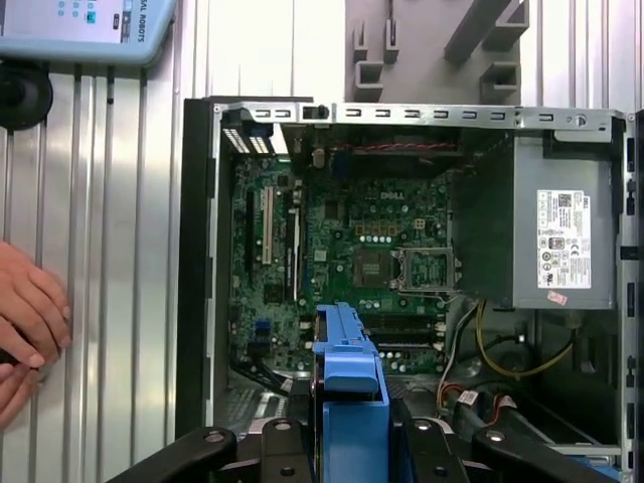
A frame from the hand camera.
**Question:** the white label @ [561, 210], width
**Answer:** Close to 1.6 in.

